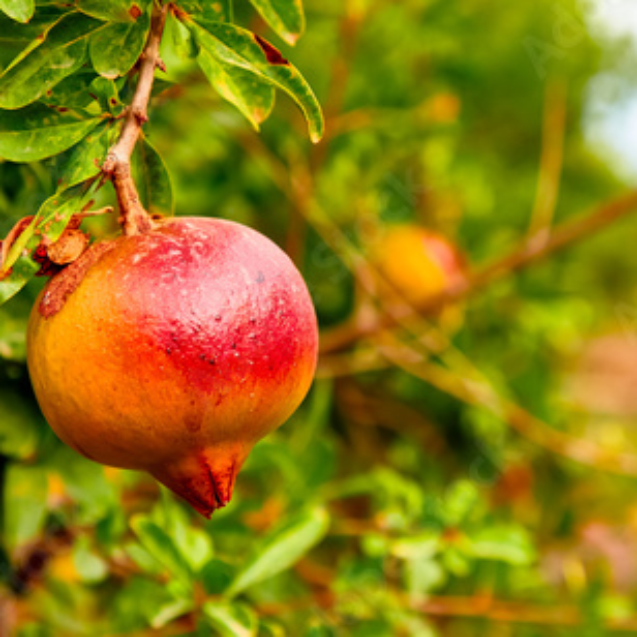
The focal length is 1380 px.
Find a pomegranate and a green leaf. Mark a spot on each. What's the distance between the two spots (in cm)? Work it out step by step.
Pomegranate: pixel (174, 352), depth ≈ 35.1 cm
Green leaf: pixel (259, 65), depth ≈ 37.3 cm
Offset in the image plane ≈ 8.0 cm
Depth offset = 37.3 - 35.1 = 2.2 cm
Straight-line distance = sqrt(offset in the image plane^2 + depth offset^2) = sqrt(8.0^2 + 2.2^2) = 8.3 cm
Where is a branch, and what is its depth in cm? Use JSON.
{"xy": [133, 135], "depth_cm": 35.9}
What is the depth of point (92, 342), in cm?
35.4
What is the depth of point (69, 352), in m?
0.36
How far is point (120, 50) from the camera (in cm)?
37.0
